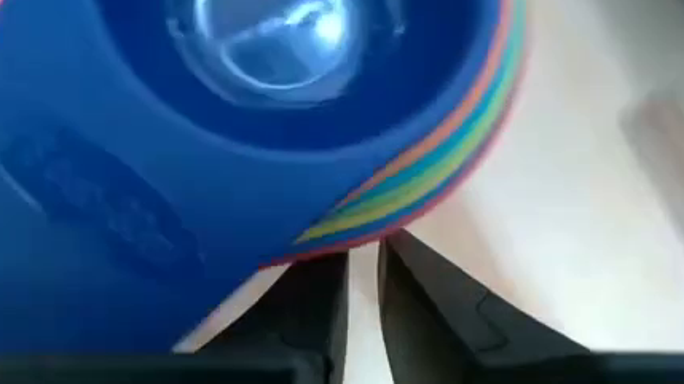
Please estimate how far point 498,255 lies from point 643,286. Use inches. Roughly is fine. Digits only.
Answer:
2
Camera distance of point 530,23, in inches? Roughly is fine. Digits only.
Answer:
6
which one closer to camera, point 649,249 or point 222,340?
Answer:
point 222,340
Tell me the distance from the viewpoint to point 501,282. Use inches. Roughly is fine. Digits only.
Answer:
6
Estimate the distance that separates point 649,249 and point 475,217. Use inches. Roughly is fine. Digits only.
Answer:
2
